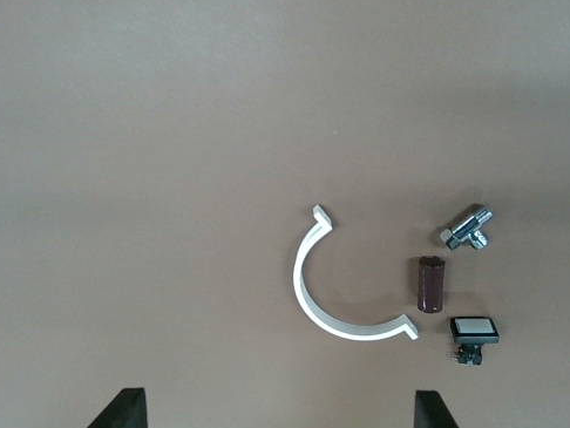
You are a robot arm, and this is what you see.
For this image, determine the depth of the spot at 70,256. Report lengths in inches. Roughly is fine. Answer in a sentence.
The spot at 70,256 is at a depth of 23in.
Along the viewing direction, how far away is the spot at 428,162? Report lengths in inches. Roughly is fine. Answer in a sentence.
Measured from the camera, the spot at 428,162 is 19in away.
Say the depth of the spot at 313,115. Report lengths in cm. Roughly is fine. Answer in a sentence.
The range from the camera to the spot at 313,115 is 49cm.
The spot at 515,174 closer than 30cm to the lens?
no
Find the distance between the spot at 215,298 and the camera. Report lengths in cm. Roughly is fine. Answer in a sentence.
Measured from the camera, the spot at 215,298 is 57cm away.
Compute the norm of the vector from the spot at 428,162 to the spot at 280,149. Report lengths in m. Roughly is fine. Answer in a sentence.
The distance of the spot at 428,162 from the spot at 280,149 is about 0.16m.
